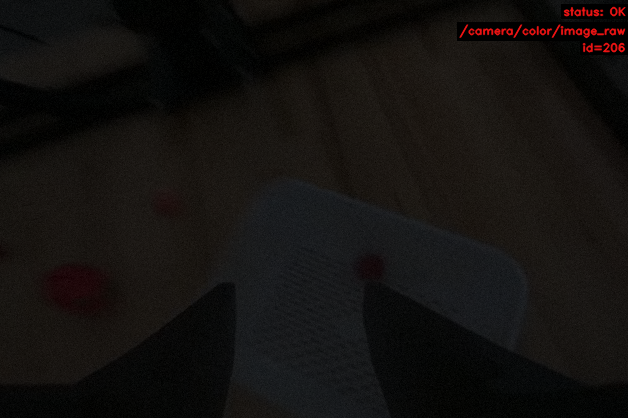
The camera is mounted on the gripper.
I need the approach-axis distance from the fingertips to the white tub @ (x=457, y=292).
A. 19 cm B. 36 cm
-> A
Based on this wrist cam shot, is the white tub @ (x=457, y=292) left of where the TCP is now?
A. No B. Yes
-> A
